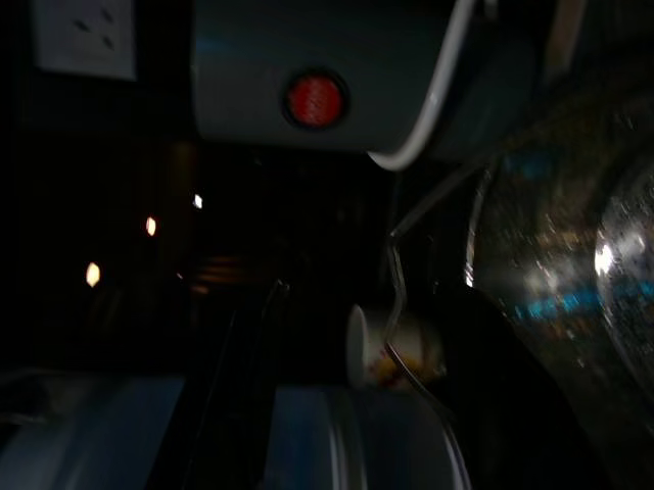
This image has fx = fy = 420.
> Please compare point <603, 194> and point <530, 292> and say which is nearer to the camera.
point <603, 194>
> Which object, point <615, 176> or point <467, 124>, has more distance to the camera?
point <467, 124>
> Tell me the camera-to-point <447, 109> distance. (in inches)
12.1
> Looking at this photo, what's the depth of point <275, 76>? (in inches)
11.0
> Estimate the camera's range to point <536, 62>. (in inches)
12.1
